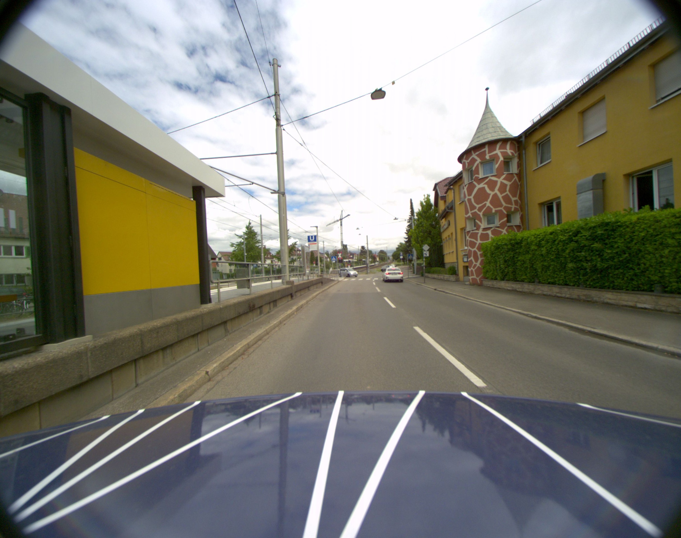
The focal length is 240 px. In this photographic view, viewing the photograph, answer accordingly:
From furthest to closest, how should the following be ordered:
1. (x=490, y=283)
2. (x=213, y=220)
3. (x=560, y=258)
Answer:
(x=490, y=283), (x=560, y=258), (x=213, y=220)

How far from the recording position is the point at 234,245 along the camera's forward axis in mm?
46693

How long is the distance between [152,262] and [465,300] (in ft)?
37.3

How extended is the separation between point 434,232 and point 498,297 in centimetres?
1657

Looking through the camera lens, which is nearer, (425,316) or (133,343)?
(133,343)

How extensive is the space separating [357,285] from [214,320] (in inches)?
700

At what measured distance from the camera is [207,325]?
4.27 meters

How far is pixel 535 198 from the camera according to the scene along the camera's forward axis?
12.8m

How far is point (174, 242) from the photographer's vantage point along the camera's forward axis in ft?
12.9

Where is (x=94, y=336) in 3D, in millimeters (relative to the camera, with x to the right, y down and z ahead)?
(-2746, 720, 2658)

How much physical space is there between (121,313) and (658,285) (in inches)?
433

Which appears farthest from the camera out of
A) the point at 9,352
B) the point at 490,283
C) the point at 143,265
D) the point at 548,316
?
the point at 490,283

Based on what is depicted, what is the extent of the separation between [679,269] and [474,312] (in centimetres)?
456

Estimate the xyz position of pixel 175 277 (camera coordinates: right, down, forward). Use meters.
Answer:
(-2.73, 0.09, 3.92)

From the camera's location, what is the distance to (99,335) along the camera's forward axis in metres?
2.70

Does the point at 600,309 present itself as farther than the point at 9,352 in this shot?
Yes

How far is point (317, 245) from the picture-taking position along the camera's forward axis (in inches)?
759

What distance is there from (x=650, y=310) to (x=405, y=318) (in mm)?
6033

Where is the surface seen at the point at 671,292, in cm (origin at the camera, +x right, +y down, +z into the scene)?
(788, 51, 571)

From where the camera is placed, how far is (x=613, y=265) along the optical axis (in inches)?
269

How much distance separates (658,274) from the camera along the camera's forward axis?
5.92 meters

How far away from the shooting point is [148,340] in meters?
3.02

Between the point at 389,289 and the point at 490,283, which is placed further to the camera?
the point at 389,289
